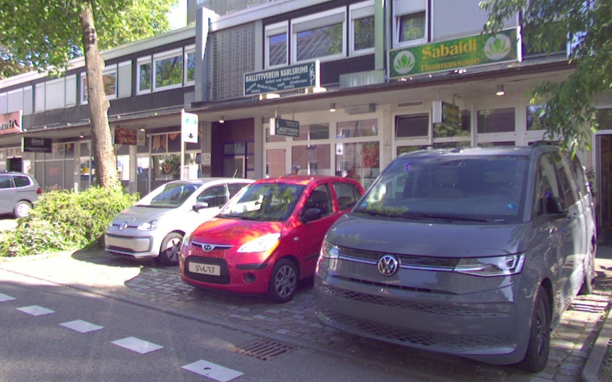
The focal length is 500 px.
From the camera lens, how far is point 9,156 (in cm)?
2824

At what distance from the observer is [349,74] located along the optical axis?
14764 millimetres

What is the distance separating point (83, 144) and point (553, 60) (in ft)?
67.1

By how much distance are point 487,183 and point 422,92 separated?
543cm

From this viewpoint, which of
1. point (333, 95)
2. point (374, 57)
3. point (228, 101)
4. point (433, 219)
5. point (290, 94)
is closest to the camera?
point (433, 219)

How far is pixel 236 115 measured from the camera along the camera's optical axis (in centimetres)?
1645

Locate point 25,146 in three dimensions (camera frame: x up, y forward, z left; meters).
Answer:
(2.17, 23.82, 14.01)

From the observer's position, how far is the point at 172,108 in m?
19.9

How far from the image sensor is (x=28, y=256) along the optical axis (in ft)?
31.4

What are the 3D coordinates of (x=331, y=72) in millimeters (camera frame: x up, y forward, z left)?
(3562, 15616, -762)

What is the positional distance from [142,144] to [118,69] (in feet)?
14.1

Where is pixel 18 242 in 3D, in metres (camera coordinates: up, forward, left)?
(-1.03, 9.76, 5.85)

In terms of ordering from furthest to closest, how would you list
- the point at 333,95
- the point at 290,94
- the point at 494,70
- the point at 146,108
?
the point at 146,108
the point at 290,94
the point at 333,95
the point at 494,70

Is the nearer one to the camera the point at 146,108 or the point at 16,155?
the point at 146,108

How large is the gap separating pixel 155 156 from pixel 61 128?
782cm

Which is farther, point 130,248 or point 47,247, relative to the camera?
point 47,247

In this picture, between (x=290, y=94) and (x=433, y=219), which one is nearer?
(x=433, y=219)

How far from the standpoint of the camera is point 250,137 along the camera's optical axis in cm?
1836

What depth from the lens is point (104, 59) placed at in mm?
12711

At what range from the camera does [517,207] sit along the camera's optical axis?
4.51 m

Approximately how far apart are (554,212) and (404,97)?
29.8 ft

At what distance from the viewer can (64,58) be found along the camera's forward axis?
12089mm

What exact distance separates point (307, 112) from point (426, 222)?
39.0 feet
